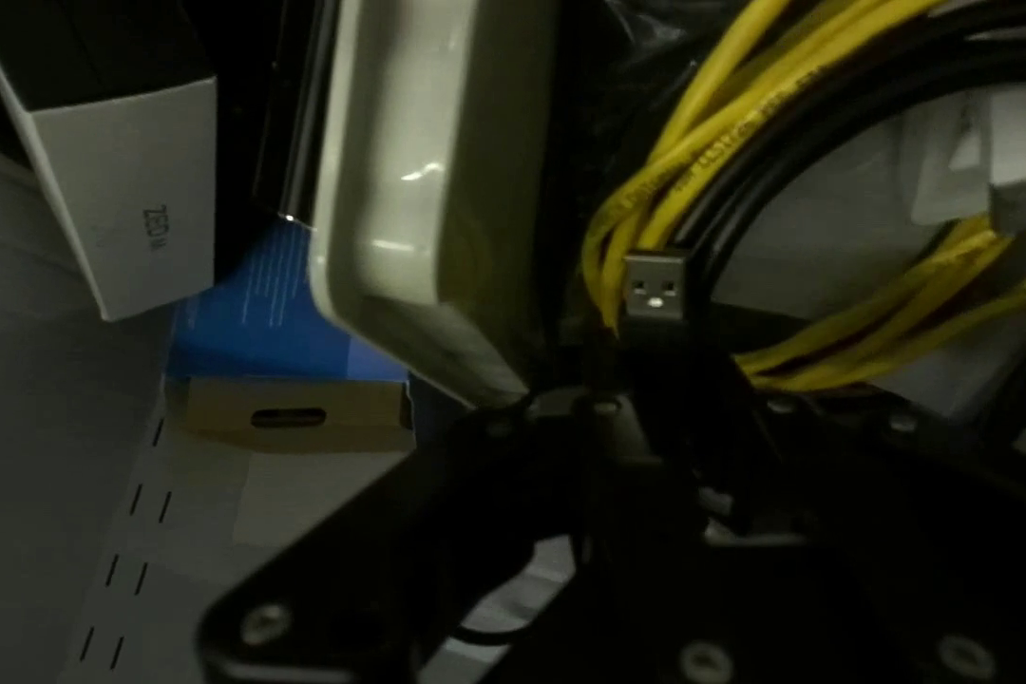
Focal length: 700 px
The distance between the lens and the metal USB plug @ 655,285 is 15.4 centimetres.
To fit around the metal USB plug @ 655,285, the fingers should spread 1.3 centimetres.
